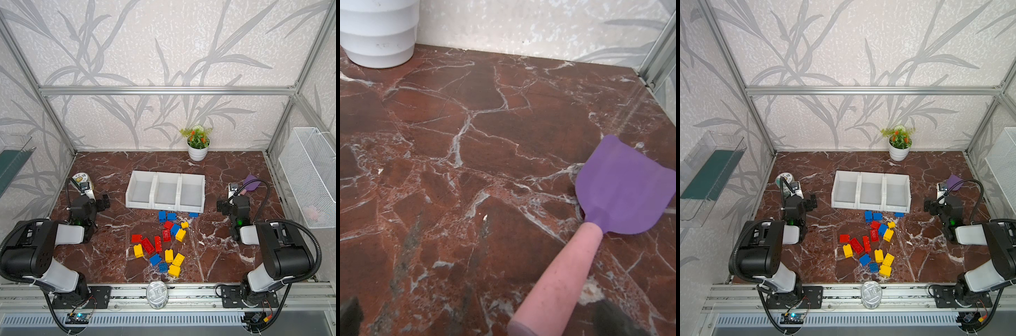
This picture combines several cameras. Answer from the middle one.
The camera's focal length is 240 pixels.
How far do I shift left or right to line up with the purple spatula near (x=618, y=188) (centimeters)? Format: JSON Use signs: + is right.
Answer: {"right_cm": 13.0}
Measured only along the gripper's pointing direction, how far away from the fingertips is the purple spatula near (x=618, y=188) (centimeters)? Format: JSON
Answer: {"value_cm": 11.7}
